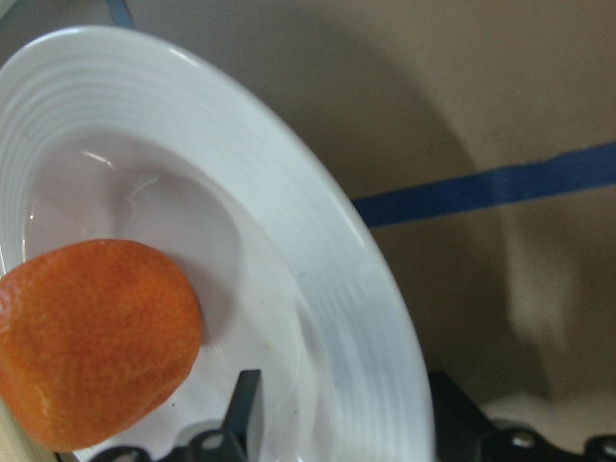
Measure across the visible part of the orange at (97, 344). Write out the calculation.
Actual span ≈ 6.7 cm
Edge pixels: (51, 251), (136, 421)
Span in the image = √((136 - 51)² + (421 - 251)²) = 190 px
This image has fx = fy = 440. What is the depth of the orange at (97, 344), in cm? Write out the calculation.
Depth = focal length · actual span / span in the image = 440 · 6.7 / 190 = 15.5 cm
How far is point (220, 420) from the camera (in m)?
0.20
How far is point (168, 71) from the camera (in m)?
0.12
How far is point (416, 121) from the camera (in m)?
0.12
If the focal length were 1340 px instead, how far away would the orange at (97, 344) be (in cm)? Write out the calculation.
Depth = focal length · actual span / span in the image = 1340 · 6.7 / 190 = 47.3 cm
